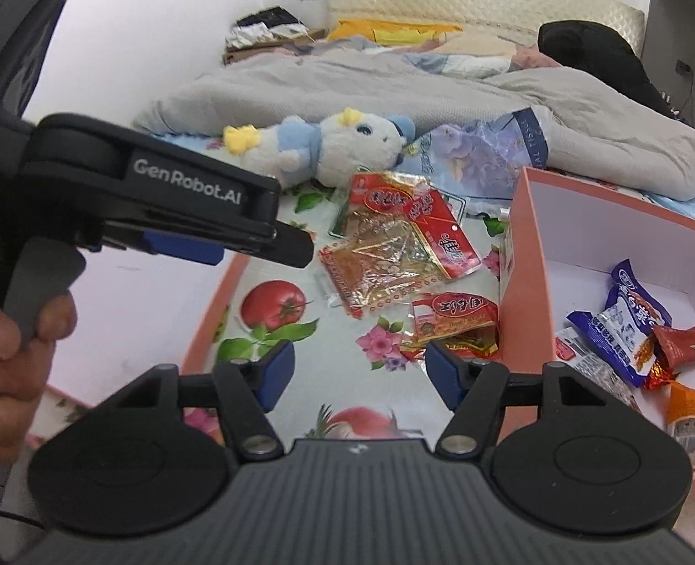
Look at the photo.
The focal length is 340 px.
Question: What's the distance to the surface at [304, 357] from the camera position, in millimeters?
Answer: 305 mm

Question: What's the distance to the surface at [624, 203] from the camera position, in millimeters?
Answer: 283 mm

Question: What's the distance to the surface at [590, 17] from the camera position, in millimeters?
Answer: 1021 mm

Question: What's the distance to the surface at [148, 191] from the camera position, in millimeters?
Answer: 79 mm

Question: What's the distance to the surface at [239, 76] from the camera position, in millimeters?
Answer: 640 mm

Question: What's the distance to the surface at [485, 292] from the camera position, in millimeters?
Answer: 352 mm

